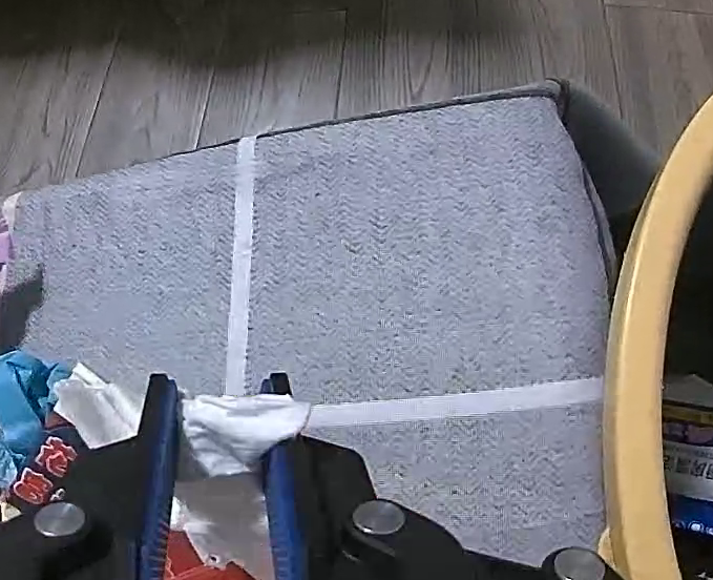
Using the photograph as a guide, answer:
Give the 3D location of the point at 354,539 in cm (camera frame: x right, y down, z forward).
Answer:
(0.1, 3.2, 8.0)

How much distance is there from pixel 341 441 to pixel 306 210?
0.085 meters

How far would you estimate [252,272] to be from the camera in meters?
0.234

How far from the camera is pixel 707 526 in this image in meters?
0.311

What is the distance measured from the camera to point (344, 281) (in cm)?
22.6

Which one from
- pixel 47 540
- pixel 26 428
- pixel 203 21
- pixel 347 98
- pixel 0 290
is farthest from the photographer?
pixel 203 21

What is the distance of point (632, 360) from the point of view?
0.168m

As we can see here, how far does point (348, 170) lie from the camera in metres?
0.238

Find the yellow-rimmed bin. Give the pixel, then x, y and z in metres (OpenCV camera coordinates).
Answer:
(637,291), at (0.081, 0.002, 0.174)

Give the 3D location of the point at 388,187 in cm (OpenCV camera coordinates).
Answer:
(1.2, -3.7, 23.3)

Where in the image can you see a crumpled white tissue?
(240, 430)

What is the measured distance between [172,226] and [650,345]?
0.178 meters

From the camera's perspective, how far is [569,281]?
21.0cm

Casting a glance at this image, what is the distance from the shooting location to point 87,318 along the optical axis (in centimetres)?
24.1

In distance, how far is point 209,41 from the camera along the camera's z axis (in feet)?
1.861

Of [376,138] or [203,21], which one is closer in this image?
[376,138]

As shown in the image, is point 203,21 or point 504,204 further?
point 203,21

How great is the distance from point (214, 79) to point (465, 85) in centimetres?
22.4

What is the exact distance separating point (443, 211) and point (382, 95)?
0.319 meters
